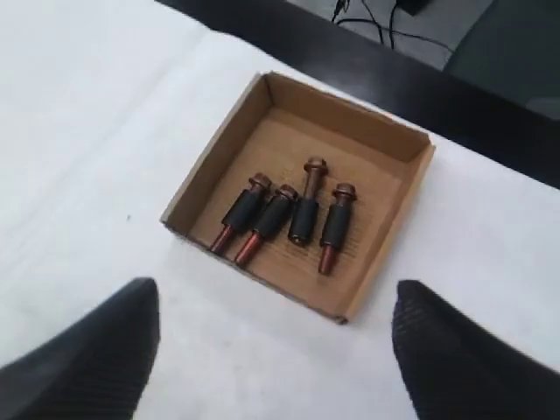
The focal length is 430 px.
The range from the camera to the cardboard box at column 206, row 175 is 14 in.
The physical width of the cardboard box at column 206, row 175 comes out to 6 in.
